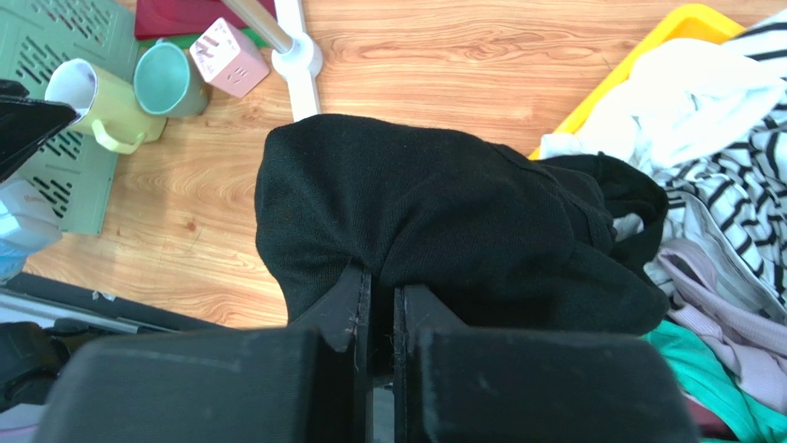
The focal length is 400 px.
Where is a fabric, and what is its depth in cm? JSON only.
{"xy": [698, 93], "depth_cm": 29.2}
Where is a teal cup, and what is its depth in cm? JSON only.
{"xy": [170, 88], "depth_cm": 54.1}
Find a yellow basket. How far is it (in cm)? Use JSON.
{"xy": [698, 22], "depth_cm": 32.1}
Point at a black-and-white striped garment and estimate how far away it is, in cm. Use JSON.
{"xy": [736, 179], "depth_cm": 30.0}
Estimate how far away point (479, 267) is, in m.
0.117
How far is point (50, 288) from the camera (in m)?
0.601
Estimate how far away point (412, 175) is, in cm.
12.1
